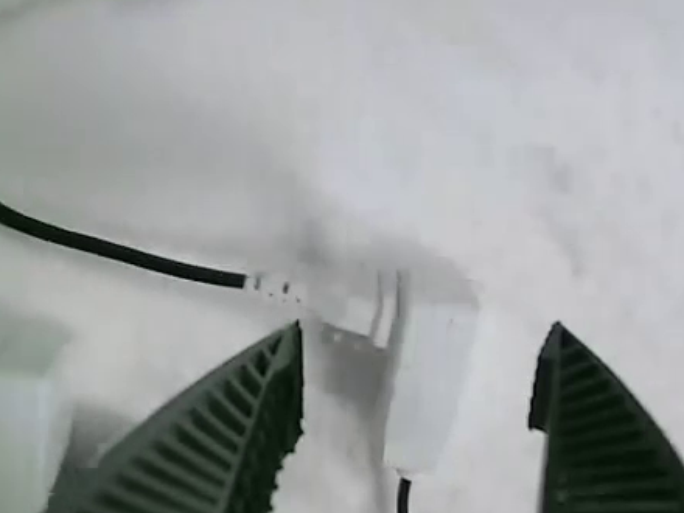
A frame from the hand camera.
Looking at this photo, what's the depth of the point at (386, 157)?
A. 690 millimetres
B. 191 millimetres
C. 363 millimetres
D. 100 millimetres
Answer:
B
The point at (386, 157) from the point at (48, 269), distance?
A. 100 millimetres
B. 27 millimetres
C. 192 millimetres
D. 52 millimetres
Answer:
A
the depth at the table at (656, 80)?
A. 185 millimetres
B. 53 millimetres
C. 99 millimetres
Answer:
A
The point at (586, 131) closer than 400 millimetres to the lens?
A. No
B. Yes
Answer:
B
Kindly provide the distance between the point at (95, 299) and the table at (656, 80).
A. 51 millimetres
B. 92 millimetres
C. 166 millimetres
Answer:
C
What depth does the camera see the point at (492, 84) at?
A. 125 millimetres
B. 186 millimetres
C. 84 millimetres
D. 56 millimetres
Answer:
B
Is the point at (48, 269) more distant from the camera than 100 millimetres?
A. Yes
B. No
Answer:
A
Is the point at (367, 87) in excess of 100 millimetres from the lens?
A. No
B. Yes
Answer:
B
